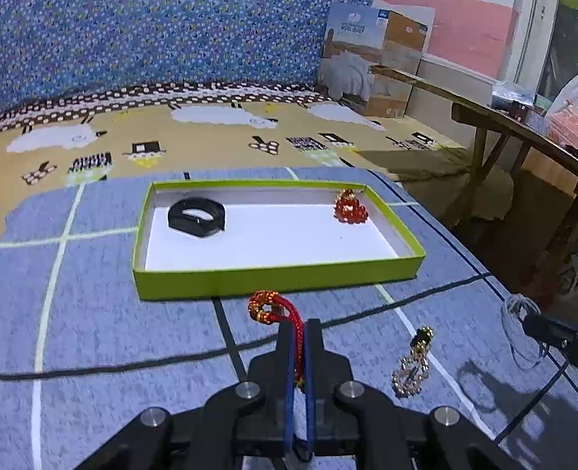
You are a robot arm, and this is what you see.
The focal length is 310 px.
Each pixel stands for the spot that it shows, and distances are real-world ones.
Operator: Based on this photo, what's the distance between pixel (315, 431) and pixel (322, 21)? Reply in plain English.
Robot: 168.3 cm or so.
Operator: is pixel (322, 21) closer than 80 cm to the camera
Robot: No
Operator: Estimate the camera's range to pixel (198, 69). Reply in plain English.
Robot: I'd estimate 120.0 cm.
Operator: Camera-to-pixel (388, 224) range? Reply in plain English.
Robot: About 36.2 cm.
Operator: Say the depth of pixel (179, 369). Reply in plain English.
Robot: 19.1 cm or so.
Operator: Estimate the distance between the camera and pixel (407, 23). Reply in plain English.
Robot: Around 104.4 cm.
